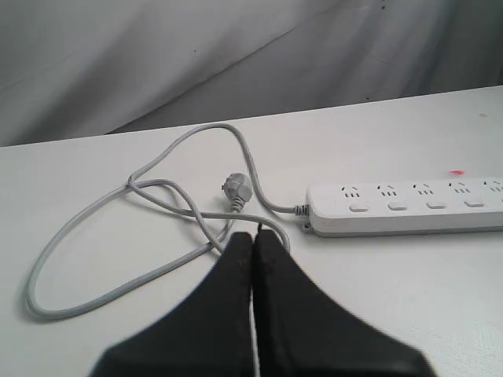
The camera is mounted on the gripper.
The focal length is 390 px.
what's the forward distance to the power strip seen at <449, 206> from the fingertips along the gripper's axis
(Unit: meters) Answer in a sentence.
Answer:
The along-axis distance from the fingertips to the power strip seen at <449, 206> works out to 0.278 m.
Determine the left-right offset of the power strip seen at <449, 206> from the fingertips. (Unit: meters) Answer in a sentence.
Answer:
To be in line with the power strip seen at <449, 206>, the fingertips should slide 0.213 m to the right.
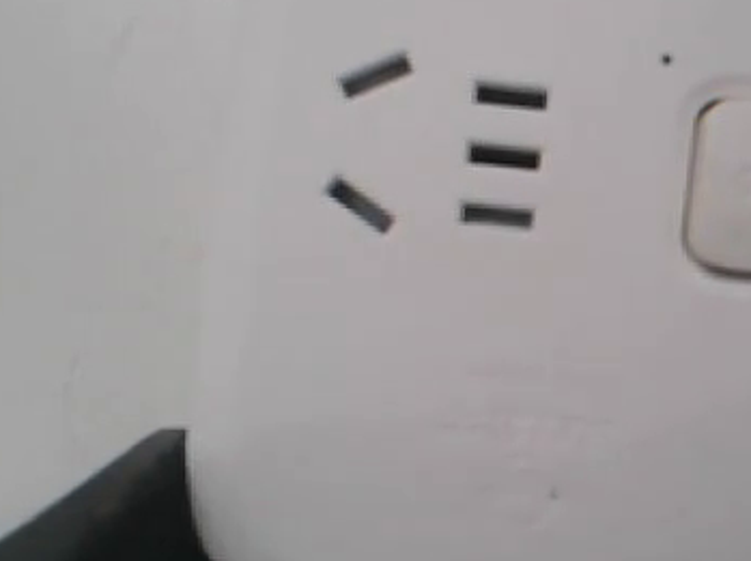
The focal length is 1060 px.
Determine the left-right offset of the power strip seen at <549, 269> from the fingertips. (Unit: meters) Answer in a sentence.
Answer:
To be in line with the power strip seen at <549, 269>, the fingertips should slide 0.002 m to the right.
